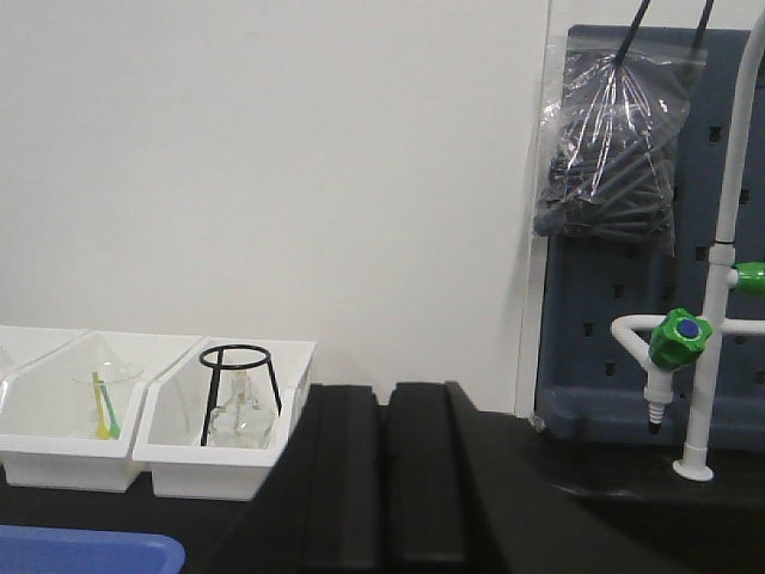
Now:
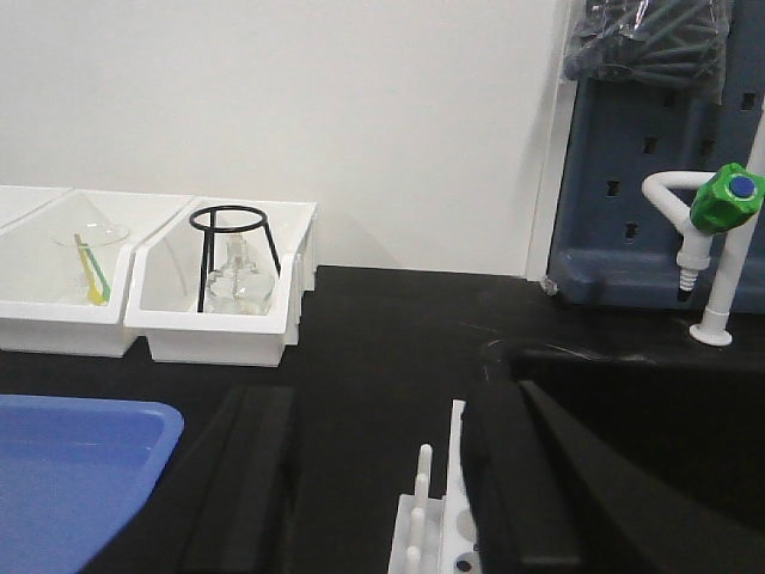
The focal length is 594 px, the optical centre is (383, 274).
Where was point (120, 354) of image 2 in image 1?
[123, 489]
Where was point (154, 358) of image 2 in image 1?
[156, 492]
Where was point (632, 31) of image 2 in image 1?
[590, 196]
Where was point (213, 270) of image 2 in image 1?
[216, 406]
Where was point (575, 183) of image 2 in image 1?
[554, 325]
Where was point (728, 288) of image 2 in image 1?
[703, 424]
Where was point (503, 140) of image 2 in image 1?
[486, 285]
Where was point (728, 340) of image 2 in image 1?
[710, 475]
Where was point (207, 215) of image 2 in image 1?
[215, 354]
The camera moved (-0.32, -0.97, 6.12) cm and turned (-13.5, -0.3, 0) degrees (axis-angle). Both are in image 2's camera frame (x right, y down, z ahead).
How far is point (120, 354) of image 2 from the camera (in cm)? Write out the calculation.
In image 1: (123, 489)
Lens distortion: small
With the camera's turn undone = (123, 489) rotated by (13.5, 0.3, 0) degrees = (141, 340)
Disparity in x = 141 − 120 = 21 px
Pixels from centre = 141 − 383 = -242 px
Depth = (focal length × move right − pixels from centre × move ahead) ÷ disparity = (594 × (-0.32) − (-242) × 6.12) ÷ 21 = (-190.08 − (-1481.04)) ÷ 21 = 1290.96 ÷ 21 = 61.5 cm
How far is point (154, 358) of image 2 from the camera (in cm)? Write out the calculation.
In image 1: (156, 492)
Lens distortion: small
With the camera's turn undone = (156, 492) rotated by (13.5, 0.3, 0) degrees = (172, 343)
Disparity in x = 172 − 154 = 18 px
Pixels from centre = 172 − 383 = -211 px
Depth = (focal length × move right − pixels from centre × move ahead) ÷ disparity = (594 × (-0.32) − (-211) × 6.12) ÷ 18 = (-190.08 − (-1291.32)) ÷ 18 = 1101.24 ÷ 18 = 61.2 cm
